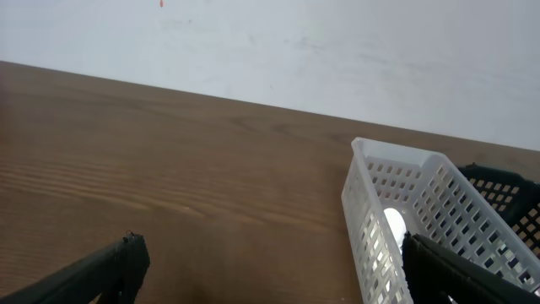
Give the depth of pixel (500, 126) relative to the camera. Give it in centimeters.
Approximately 63.8cm.
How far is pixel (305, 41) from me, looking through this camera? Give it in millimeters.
Approximately 540mm.
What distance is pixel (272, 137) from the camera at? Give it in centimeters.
Approximately 50.0cm.
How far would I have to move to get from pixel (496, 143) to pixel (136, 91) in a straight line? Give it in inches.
Approximately 33.2in.
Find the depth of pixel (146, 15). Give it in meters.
Approximately 0.522m.
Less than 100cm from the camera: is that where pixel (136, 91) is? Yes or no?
Yes.
